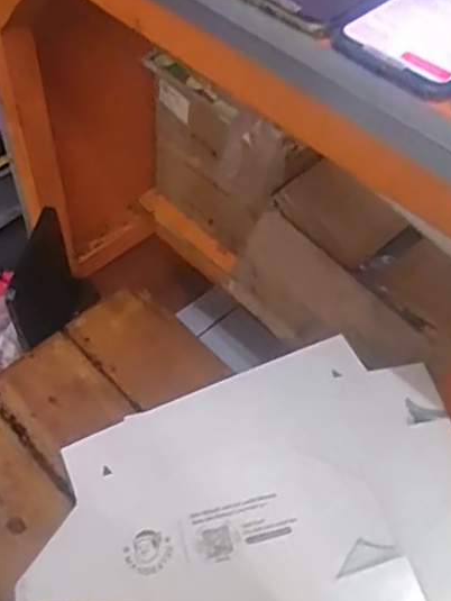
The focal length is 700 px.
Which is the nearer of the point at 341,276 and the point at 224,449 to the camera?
the point at 224,449

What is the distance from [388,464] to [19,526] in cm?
31.8

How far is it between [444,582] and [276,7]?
0.437m

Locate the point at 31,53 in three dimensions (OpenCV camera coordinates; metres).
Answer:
(-0.208, -0.265, 0.726)

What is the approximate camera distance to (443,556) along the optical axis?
22.16 inches

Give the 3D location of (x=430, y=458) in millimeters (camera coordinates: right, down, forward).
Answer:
(173, 133, 612)

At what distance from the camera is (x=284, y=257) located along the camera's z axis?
2.729 feet

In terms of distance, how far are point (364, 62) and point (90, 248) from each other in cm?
70.0

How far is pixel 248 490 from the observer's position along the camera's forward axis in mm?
580

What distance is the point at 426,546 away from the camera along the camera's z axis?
0.566m

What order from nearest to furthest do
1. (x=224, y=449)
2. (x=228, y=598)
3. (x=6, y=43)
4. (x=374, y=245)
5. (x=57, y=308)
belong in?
1. (x=228, y=598)
2. (x=224, y=449)
3. (x=6, y=43)
4. (x=374, y=245)
5. (x=57, y=308)

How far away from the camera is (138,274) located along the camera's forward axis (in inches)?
41.69

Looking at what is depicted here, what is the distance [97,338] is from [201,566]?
267 mm

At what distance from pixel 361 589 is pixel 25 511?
28.7 cm

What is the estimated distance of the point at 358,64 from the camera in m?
0.391

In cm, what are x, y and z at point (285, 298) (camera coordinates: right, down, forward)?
(7.2, -0.3, 84.8)

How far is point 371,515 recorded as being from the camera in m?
0.575

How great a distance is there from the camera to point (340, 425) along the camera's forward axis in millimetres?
618

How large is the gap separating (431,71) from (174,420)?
370mm

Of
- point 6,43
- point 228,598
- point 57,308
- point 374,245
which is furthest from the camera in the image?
point 57,308

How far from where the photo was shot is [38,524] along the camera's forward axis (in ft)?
2.023

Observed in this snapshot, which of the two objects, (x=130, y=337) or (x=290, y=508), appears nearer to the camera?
(x=290, y=508)
